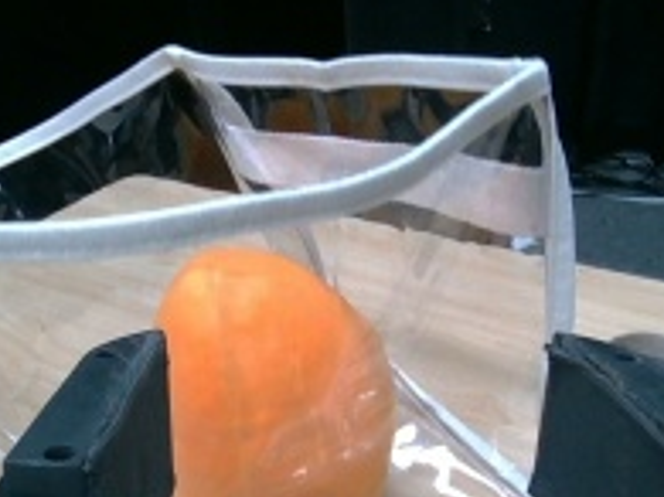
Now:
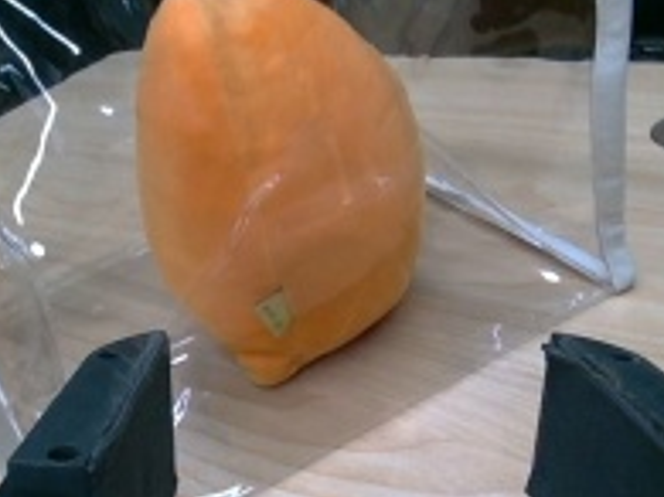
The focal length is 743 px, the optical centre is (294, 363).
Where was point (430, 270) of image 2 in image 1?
[400, 482]
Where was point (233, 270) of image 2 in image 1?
out of view
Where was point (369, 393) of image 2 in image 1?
out of view
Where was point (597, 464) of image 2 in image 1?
on the gripper
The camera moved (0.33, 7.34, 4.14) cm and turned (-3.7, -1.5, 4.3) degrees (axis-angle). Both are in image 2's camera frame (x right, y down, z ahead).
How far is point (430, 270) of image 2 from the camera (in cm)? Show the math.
In image 1: (400, 482)
Lens distortion: small
With the camera's turn undone = (400, 482) rotated by (3.7, 1.5, -4.3) degrees = (426, 425)
Parallax in y = 425 - 270 = 155 px
Pixels from centre = 425 - 363 = 62 px
Depth = (focal length * move down - pixels from centre * move ahead) / parallax = (743 * 7.34 - 62 * 4.14) / 155 = (5453.62 - 256.68) / 155 = 5196.94 / 155 = 33.5 cm
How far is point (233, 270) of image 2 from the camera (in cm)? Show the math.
In image 1: out of view, so can't triangulate
Estimated depth ~ 25.4 cm
